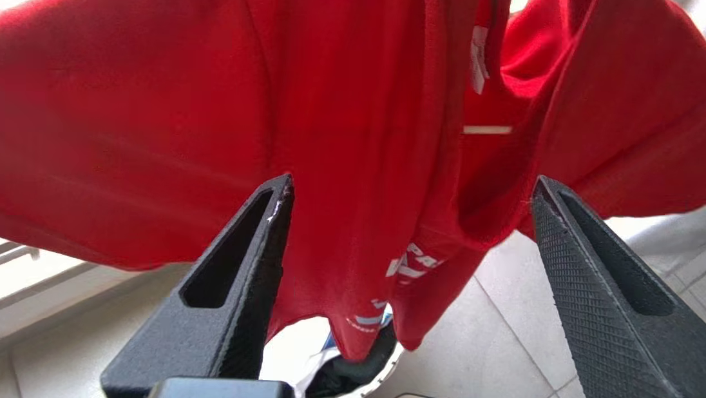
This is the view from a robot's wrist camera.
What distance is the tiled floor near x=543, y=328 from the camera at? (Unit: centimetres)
about 125.1 cm
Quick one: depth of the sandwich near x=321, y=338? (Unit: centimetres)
no sandwich in this image
